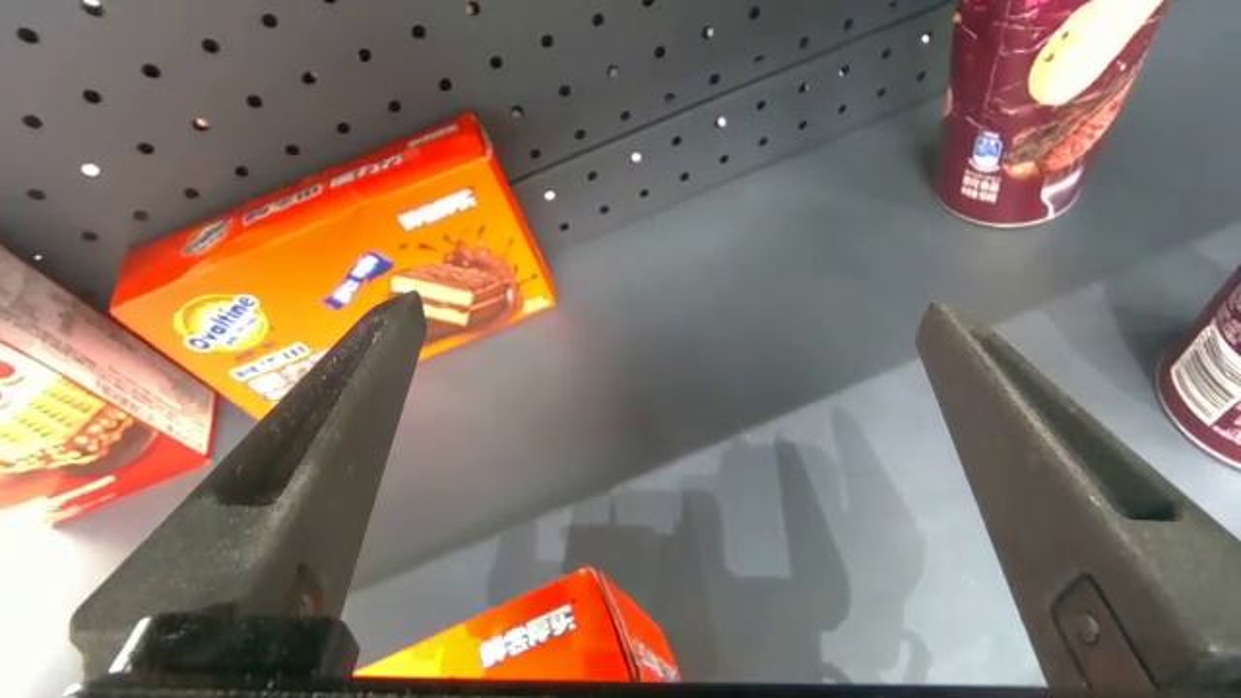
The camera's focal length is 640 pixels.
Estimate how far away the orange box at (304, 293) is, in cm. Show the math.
True size ≈ 16.7 cm
Opposite edges: (164, 350), (516, 208)
Size in pixels = √((516 - 164)² + (350 - 208)²) = 380 px
Distance from the camera = focal length × true size / size in pixels = 640 × 16.7 / 380 = 28.1 cm
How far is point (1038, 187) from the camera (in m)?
0.29
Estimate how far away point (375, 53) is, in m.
0.26
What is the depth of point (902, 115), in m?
0.38
